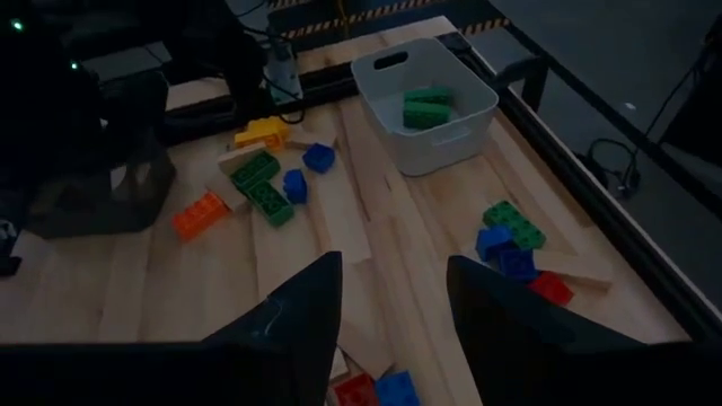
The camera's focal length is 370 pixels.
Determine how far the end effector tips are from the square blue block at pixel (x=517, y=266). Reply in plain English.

Right now, the square blue block at pixel (x=517, y=266) is 30 cm from the gripper tips.

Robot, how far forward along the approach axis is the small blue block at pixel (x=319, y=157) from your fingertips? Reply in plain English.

Along the tool axis, the small blue block at pixel (x=319, y=157) sits beyond the tool tip by 40 cm.

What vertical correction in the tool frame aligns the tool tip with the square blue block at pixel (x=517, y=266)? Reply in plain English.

For the arm to point straight at the square blue block at pixel (x=517, y=266), its up/down shift in the end effector's frame is 13 cm down.

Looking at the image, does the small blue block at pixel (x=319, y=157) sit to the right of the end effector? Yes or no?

No.

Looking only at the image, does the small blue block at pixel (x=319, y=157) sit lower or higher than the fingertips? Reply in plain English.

The small blue block at pixel (x=319, y=157) is higher in the image.

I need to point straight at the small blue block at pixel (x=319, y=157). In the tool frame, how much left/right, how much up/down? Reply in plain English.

The in-plane displacement from the gripper axis to the small blue block at pixel (x=319, y=157) amounts to 7 cm left and 6 cm down.

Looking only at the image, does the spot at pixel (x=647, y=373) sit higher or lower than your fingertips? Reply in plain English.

The spot at pixel (x=647, y=373) is lower in the image.

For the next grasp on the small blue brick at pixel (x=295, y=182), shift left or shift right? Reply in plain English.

With the gripper as reference, the small blue brick at pixel (x=295, y=182) sits to the left.

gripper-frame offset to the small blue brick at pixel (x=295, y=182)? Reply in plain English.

Using the gripper's own axes, the move from the fingertips to the small blue brick at pixel (x=295, y=182) is 10 cm left, 8 cm down and 35 cm forward.

